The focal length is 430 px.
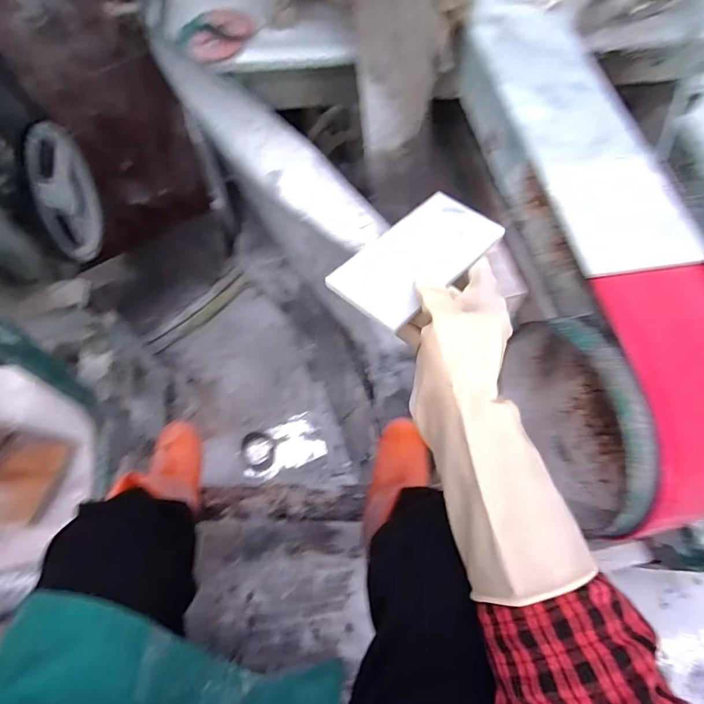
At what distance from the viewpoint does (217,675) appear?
36.2 cm

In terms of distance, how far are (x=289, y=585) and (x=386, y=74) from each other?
0.992 metres

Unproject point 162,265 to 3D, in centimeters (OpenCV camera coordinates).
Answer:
(-55.2, -25.3, 125.2)

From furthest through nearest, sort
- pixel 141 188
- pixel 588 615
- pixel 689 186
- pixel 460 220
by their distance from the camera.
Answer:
pixel 141 188 → pixel 689 186 → pixel 460 220 → pixel 588 615

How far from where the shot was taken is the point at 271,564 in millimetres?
968

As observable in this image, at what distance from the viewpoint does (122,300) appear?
3.880ft

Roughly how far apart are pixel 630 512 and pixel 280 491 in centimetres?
51.9

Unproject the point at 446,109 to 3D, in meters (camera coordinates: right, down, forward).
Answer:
(0.189, -0.486, 0.862)

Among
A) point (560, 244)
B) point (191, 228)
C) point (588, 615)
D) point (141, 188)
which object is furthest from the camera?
point (191, 228)

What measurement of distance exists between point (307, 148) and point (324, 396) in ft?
2.124

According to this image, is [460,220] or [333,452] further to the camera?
[333,452]

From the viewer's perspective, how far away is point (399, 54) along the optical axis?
0.587 meters

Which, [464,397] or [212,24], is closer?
[464,397]

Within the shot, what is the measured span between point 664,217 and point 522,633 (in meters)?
0.507

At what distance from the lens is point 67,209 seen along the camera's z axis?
68.0 cm

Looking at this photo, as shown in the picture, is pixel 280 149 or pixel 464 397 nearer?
pixel 464 397

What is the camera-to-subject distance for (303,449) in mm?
1075

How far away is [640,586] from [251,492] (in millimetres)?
988

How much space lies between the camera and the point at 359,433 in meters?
1.049

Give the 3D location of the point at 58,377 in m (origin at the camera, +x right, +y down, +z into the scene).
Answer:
(-0.396, 0.034, 0.580)

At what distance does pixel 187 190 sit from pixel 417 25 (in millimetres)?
864

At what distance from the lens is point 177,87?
25.54 inches

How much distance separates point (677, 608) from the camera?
1.013m
